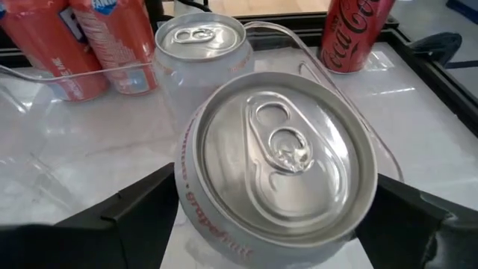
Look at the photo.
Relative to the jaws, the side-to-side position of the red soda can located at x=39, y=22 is 19.3 cm to the left.
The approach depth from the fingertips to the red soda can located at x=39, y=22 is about 14.4 cm.
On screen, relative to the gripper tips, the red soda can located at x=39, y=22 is higher.
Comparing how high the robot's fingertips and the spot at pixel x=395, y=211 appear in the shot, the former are higher.
